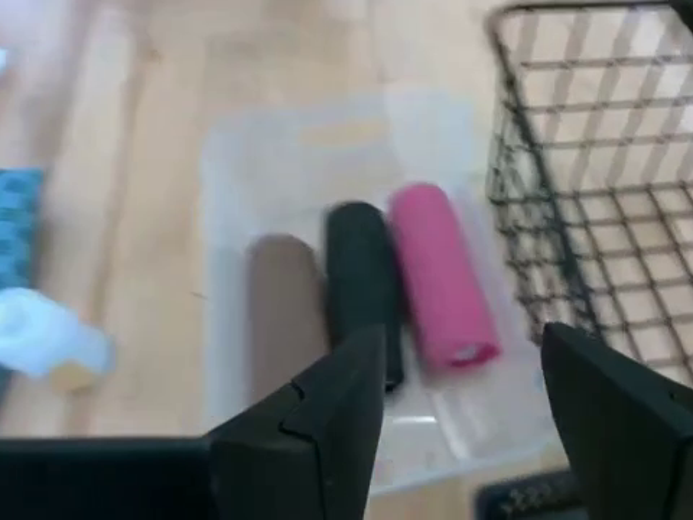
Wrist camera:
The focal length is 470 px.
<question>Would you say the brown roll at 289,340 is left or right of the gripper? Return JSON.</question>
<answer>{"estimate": "left"}</answer>
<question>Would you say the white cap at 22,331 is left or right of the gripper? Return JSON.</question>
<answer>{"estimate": "left"}</answer>
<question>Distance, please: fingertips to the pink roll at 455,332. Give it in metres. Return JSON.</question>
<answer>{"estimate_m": 0.127}</answer>
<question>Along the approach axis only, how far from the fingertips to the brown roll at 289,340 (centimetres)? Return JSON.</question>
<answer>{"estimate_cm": 10.0}</answer>
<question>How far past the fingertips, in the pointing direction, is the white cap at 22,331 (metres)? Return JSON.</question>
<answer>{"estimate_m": 0.090}</answer>
